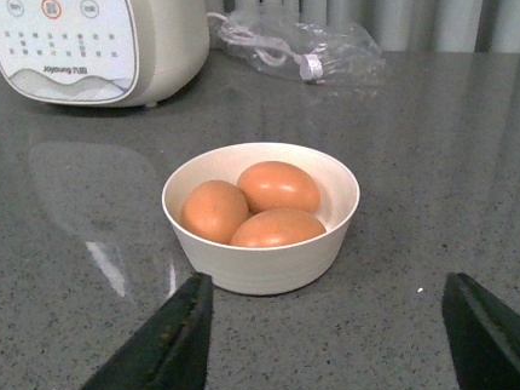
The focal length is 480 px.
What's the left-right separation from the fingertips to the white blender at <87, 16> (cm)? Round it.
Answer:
left 18 cm
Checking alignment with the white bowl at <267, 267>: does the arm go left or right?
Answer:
left
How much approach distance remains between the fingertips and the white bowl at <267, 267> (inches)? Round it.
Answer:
5 in
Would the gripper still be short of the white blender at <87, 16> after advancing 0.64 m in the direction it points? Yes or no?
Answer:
no
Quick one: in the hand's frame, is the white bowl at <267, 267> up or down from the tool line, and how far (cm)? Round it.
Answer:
down 10 cm
